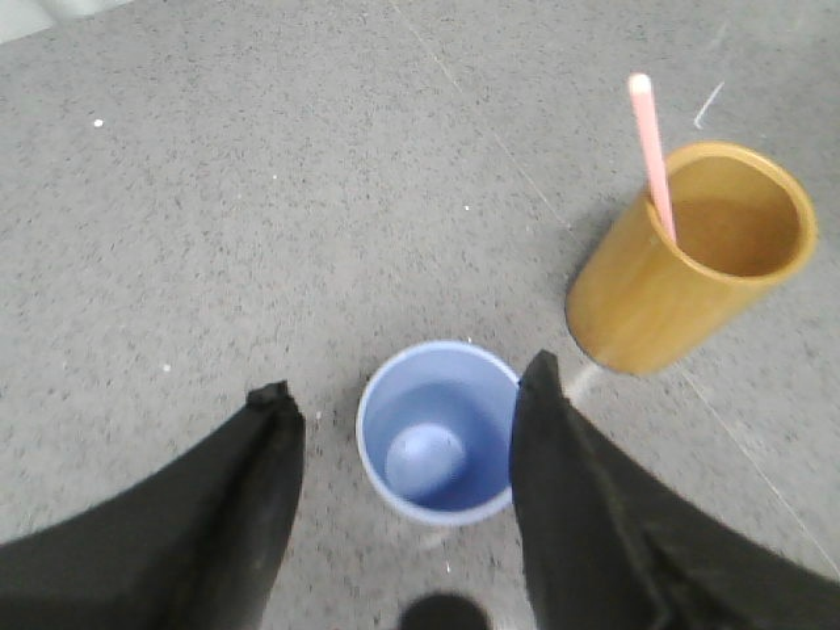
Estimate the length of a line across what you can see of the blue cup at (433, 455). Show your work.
Real span ≈ 7.7 cm
Edge pixels: (430, 524), (440, 342)
Span in the image = √((440 - 430)² + (524 - 342)²) = 182 px
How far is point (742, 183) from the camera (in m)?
0.329
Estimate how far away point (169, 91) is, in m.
0.476
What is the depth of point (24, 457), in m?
0.360
